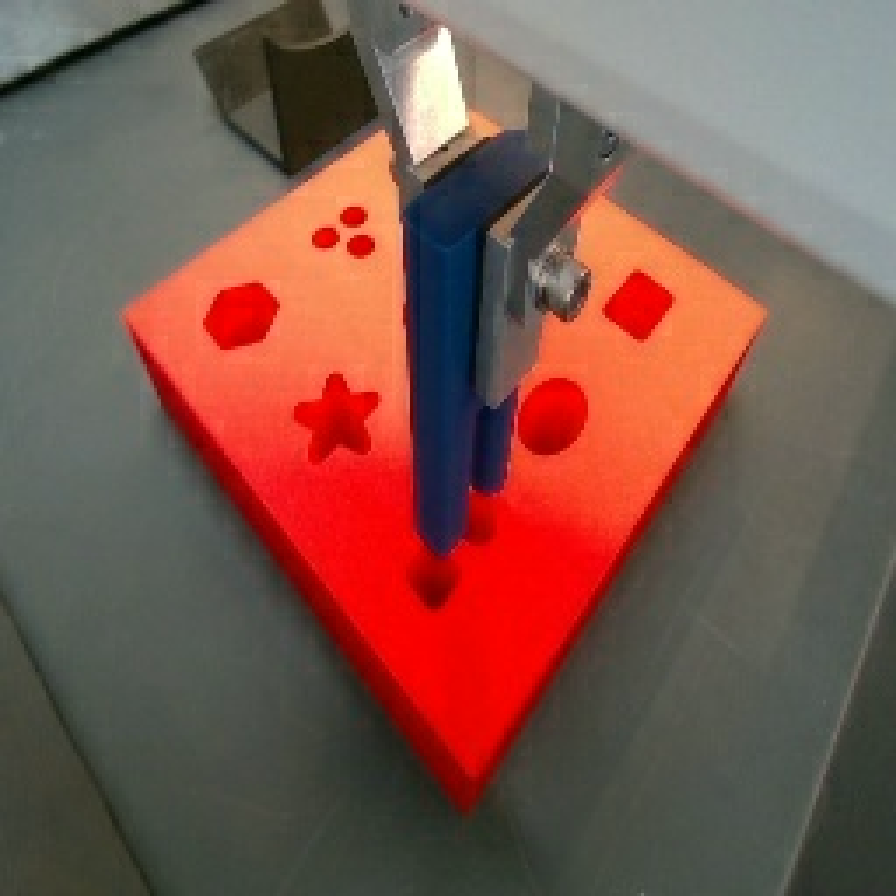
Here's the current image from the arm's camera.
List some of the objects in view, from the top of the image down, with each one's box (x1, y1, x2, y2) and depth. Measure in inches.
1. dark metal bracket: [196, 0, 378, 175]; 14.4 in
2. red shape sorter board: [126, 136, 763, 808]; 10.0 in

